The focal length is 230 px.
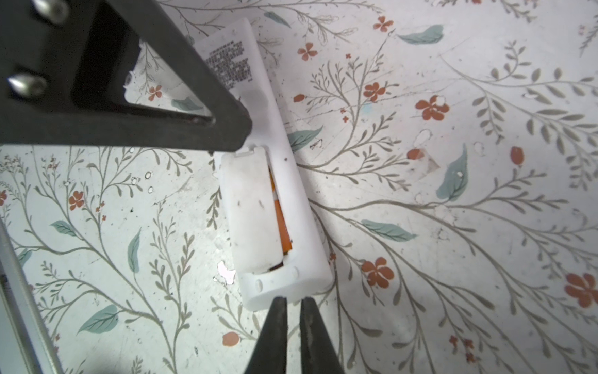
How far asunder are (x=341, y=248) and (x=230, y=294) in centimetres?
7.2

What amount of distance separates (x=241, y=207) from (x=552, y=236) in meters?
0.15

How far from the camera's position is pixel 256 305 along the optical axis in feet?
0.39

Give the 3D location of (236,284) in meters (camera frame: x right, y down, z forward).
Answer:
(-0.039, 0.055, 0.141)

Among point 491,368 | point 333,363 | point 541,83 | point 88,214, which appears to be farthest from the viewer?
point 88,214

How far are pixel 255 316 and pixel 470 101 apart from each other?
172 mm

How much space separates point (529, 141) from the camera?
0.12 meters

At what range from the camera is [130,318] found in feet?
0.49

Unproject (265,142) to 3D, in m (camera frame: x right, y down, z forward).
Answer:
(-0.020, -0.025, 0.134)

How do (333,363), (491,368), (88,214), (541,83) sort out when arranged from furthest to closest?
(88,214)
(541,83)
(491,368)
(333,363)

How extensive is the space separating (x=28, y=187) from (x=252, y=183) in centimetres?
23.1

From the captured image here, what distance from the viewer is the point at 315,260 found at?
115mm

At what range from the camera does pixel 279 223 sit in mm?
120

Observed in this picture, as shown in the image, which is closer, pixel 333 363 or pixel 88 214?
pixel 333 363

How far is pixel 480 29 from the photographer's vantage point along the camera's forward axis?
0.14m

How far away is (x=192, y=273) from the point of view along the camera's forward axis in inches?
5.84

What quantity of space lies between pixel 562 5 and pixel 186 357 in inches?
11.67

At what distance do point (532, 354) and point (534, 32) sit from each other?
0.16m

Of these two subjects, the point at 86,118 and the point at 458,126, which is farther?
the point at 458,126

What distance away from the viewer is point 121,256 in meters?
0.16

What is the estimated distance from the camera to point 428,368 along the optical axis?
0.11 metres

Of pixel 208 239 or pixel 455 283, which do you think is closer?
pixel 455 283

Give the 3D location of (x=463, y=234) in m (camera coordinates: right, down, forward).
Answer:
(0.085, 0.023, 0.122)
